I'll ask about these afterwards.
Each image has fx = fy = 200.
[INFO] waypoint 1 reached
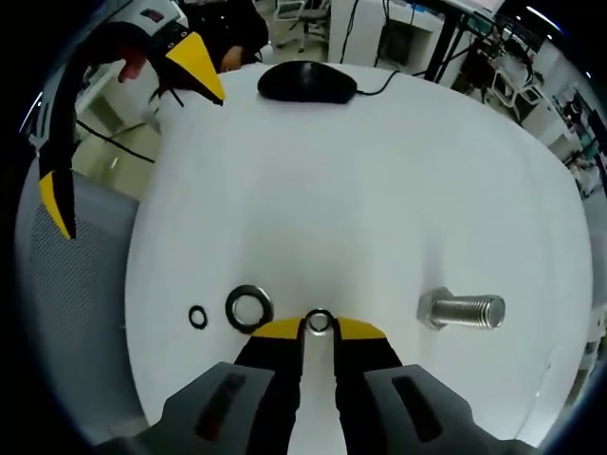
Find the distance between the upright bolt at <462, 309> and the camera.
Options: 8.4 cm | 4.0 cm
8.4 cm
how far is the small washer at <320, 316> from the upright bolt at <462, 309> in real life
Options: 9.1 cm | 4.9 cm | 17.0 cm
9.1 cm
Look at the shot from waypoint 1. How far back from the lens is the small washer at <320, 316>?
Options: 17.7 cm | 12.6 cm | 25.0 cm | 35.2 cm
12.6 cm
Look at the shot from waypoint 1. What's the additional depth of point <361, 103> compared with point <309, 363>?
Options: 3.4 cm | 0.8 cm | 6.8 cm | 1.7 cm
6.8 cm
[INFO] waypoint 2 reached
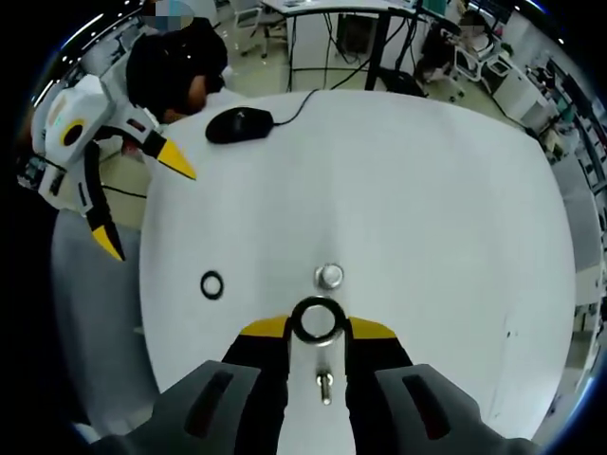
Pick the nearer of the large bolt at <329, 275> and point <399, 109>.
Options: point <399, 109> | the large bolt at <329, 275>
the large bolt at <329, 275>
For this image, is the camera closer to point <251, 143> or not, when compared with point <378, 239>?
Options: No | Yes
No
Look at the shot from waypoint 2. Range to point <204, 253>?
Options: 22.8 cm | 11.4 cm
22.8 cm
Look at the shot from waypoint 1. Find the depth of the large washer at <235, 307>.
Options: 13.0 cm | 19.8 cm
13.0 cm
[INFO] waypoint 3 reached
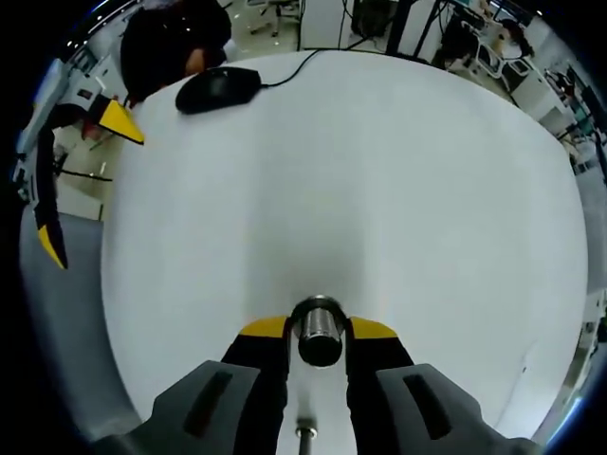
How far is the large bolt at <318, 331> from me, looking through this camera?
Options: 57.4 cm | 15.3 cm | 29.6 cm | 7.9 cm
7.9 cm
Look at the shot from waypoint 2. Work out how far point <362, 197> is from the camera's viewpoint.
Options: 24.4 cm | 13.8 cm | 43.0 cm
24.4 cm
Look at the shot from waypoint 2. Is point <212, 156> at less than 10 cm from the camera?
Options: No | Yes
No
